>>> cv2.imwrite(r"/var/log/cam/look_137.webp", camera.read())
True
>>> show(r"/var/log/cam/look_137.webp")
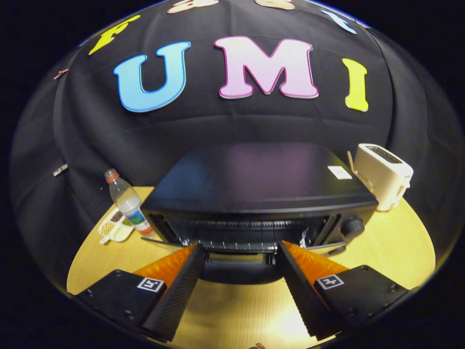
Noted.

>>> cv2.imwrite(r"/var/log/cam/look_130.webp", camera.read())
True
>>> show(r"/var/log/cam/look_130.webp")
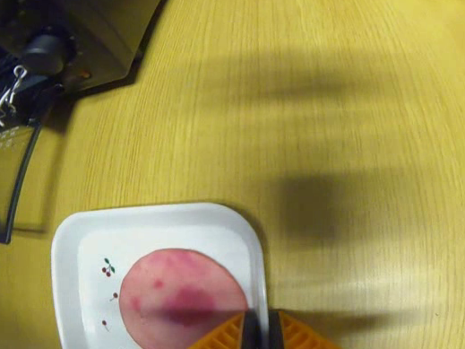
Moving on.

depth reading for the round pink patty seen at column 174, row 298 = 16cm
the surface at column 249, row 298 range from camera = 15cm
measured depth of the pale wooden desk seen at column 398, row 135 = 17cm
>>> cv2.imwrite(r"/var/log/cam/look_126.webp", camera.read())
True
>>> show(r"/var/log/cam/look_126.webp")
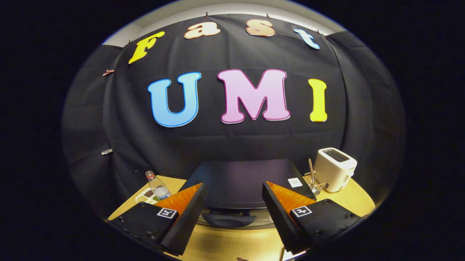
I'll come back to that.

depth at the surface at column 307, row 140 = 59cm
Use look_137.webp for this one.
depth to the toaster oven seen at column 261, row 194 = 21cm
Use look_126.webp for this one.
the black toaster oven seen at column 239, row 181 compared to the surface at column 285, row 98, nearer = The black toaster oven seen at column 239, row 181
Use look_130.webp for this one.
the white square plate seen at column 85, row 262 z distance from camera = 19cm
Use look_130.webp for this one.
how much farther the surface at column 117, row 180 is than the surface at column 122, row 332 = 4cm
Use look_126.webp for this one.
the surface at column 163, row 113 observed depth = 55cm
